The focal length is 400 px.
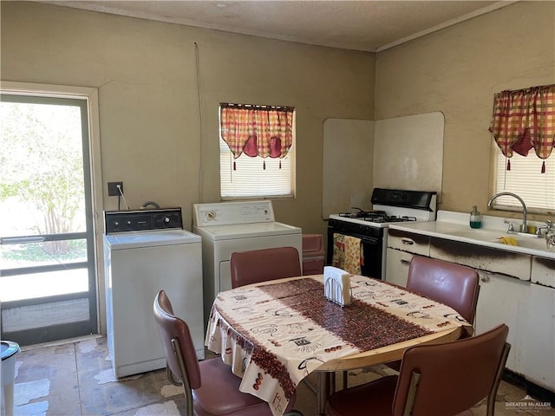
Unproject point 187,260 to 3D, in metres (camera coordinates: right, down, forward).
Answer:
(-0.63, 0.37, 2.83)

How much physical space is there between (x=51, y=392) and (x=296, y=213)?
96.9 inches

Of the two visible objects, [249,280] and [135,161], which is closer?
[249,280]

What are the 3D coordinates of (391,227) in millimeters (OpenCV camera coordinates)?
(972, 166, 3414)

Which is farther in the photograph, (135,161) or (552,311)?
(135,161)

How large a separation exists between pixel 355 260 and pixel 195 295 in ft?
5.01

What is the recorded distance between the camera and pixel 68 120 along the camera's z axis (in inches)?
124

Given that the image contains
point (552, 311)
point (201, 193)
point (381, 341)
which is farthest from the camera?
point (201, 193)

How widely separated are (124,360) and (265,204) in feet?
5.84

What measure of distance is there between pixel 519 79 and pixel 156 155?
114 inches

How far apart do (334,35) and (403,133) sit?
3.80 feet

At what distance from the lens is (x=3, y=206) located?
3.00 m

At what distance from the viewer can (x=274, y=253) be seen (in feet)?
8.05

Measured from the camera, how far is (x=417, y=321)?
167 centimetres

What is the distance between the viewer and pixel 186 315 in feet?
9.37

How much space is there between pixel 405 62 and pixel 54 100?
315 centimetres

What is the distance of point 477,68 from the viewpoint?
326cm

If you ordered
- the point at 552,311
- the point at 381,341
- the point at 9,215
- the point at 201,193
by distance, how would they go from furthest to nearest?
the point at 201,193 → the point at 9,215 → the point at 552,311 → the point at 381,341

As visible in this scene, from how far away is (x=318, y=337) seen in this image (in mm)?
1513

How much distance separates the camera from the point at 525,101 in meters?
2.91

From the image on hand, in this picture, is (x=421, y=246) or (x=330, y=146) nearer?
(x=421, y=246)

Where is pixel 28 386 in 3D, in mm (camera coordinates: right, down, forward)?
(-1586, 1134, 2549)

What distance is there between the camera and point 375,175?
172 inches
